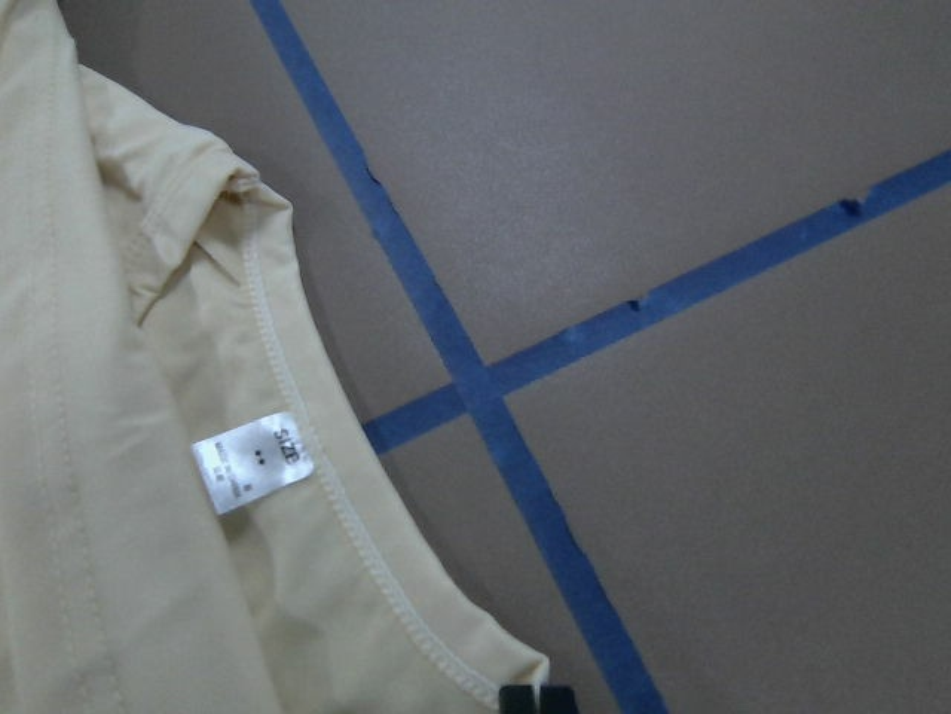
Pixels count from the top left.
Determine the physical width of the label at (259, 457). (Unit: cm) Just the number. 2.6
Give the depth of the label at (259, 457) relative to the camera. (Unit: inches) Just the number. 7.1
